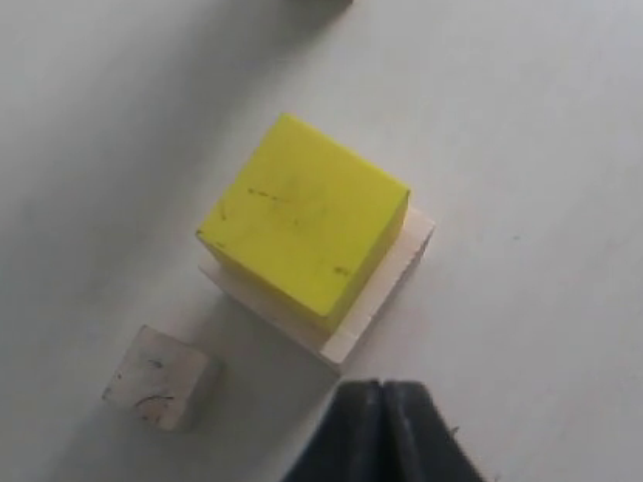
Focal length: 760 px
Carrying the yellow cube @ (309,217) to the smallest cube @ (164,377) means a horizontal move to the left in the frame.
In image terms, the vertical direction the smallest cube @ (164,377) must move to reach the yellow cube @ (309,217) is up.
